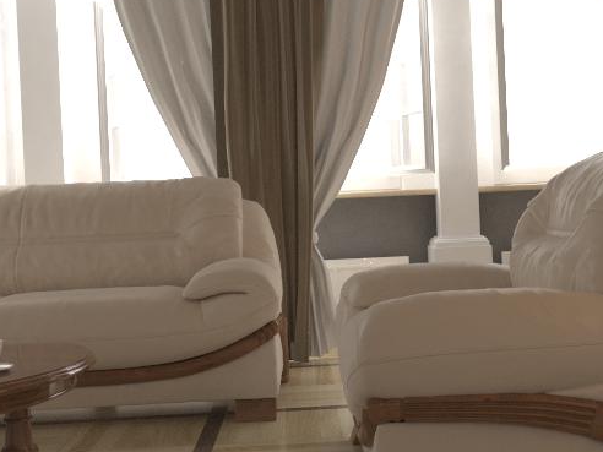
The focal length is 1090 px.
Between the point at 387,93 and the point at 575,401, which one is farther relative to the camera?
the point at 387,93

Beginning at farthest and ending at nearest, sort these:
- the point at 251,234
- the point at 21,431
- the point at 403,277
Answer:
the point at 251,234
the point at 403,277
the point at 21,431

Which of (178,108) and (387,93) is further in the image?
(387,93)

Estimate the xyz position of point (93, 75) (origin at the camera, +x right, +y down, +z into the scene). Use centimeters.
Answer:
(-113, -82, 595)

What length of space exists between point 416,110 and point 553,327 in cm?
326

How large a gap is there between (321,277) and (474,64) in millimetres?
1588

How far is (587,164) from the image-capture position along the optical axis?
3084 mm

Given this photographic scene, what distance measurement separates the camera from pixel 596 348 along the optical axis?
233 centimetres

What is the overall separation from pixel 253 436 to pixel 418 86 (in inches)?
111

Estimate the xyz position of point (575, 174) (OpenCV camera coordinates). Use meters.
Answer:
(0.79, -0.15, 3.09)

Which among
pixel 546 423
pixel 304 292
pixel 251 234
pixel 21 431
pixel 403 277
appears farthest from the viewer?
pixel 304 292

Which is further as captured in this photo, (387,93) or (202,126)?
(387,93)

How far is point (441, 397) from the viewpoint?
7.67 feet

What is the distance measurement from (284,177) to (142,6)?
1.07 metres

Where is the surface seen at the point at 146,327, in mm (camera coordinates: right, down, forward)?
(-542, 356, 3862)

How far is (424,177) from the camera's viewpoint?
596 centimetres

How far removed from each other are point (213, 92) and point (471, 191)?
4.72 feet

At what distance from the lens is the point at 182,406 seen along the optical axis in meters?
4.28

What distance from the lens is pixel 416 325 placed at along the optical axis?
2.36 meters

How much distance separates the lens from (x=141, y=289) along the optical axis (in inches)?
159

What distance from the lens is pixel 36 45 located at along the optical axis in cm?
559

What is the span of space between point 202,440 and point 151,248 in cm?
101

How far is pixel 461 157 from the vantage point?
18.3ft
